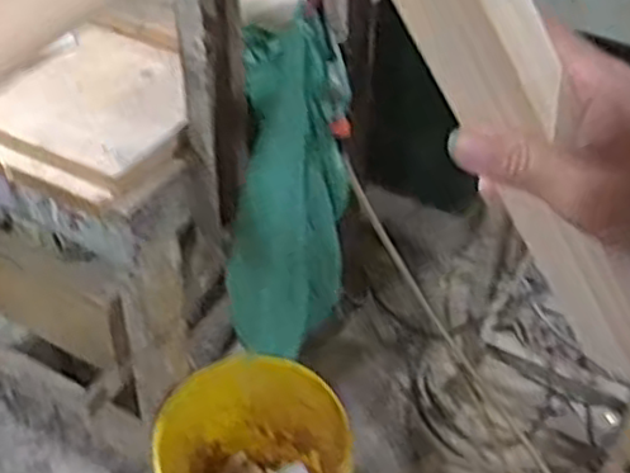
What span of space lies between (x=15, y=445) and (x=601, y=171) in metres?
1.707

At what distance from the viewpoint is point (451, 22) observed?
0.367 meters

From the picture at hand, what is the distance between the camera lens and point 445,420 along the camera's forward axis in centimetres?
184.4

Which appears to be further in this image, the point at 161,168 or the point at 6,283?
the point at 6,283

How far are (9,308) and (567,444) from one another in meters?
1.230

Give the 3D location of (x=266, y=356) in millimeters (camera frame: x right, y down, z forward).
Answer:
(-90, 220, 1537)

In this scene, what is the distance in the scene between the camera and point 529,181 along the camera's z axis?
0.380 metres

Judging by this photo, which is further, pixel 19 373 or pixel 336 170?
pixel 19 373

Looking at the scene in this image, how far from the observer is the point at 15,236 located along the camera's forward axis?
1.577 m

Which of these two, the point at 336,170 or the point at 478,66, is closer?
the point at 478,66

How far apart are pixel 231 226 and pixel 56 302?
0.553 meters

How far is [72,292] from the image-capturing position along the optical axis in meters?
1.588

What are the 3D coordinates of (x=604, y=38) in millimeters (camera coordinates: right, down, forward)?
(453, -310, 1233)

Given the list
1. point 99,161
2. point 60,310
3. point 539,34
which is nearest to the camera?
point 539,34

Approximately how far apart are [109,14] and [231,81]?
29.0 centimetres

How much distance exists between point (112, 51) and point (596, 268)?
41.02 inches

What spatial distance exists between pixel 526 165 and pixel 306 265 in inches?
42.86

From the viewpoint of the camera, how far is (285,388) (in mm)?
1584

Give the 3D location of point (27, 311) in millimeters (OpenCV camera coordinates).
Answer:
(-628, 159, 1788)

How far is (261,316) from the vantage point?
4.884 ft

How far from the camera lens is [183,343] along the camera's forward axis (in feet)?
4.596

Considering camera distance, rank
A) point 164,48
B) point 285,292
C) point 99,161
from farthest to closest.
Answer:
point 285,292
point 164,48
point 99,161

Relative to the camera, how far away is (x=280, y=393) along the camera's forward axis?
159.2 centimetres
